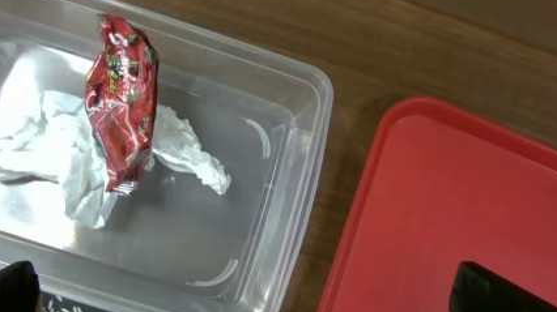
Determine the physical width of the red candy wrapper. (Unit: m)
0.052 m, roughly.
Guess the length of the red candy wrapper. (Unit: m)
About 0.123 m.
